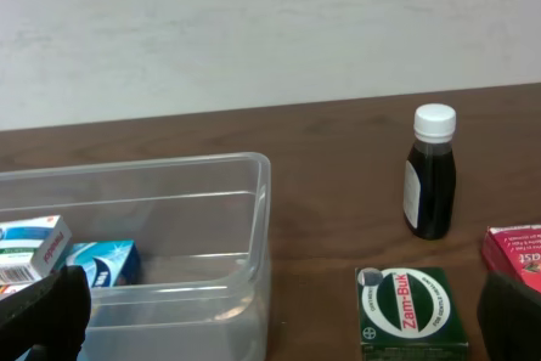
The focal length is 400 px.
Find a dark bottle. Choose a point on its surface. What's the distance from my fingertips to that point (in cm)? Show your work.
Where the fingertips would meet: at (282, 301), depth ≈ 9.5 cm
Dark bottle: at (428, 187), depth ≈ 31.2 cm
Forward = object depth − fingertip depth = 31.2 − 9.5 = 21.7 cm
Right of the fingertips ≈ 11.5 cm
Down from the fingertips ≈ -1.0 cm
Distance = √(forward² + right² + down²) = √(21.7² + 11.5² + (-1.0)²) = 24.6 cm
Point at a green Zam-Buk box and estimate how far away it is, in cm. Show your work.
Location: (412, 333)
Edge pixels: (360, 318), (458, 318)
Apparent size = 458 − 360 = 98 px
Physical size ≈ 6.0 cm
Depth = focal length × physical size / apparent size = 400 × 6.0 / 98 = 24.5 cm
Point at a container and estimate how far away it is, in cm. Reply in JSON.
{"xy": [178, 326], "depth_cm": 20.4}
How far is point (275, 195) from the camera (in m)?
0.419
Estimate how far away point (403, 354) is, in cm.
23.7
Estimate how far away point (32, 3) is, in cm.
53.3
